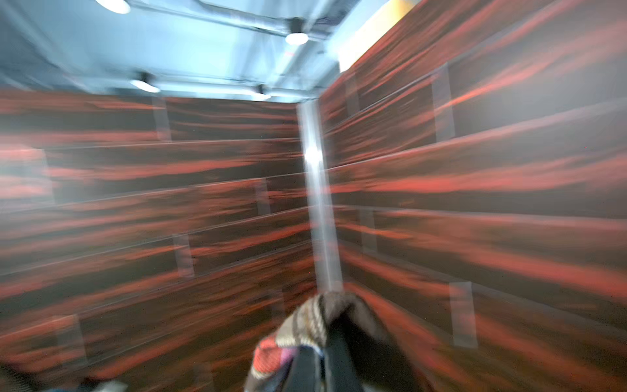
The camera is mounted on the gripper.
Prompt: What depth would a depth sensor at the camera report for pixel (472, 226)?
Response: Depth: 36.1cm.

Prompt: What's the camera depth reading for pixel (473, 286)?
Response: It's 36.7cm away.

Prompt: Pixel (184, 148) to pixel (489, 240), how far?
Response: About 73.3cm apart.

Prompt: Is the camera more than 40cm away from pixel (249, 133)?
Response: yes

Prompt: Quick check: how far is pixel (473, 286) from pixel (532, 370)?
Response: 11.3cm or so.

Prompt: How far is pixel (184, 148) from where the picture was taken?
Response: I'd say 62.7cm.

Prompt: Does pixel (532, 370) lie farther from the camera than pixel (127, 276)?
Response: no

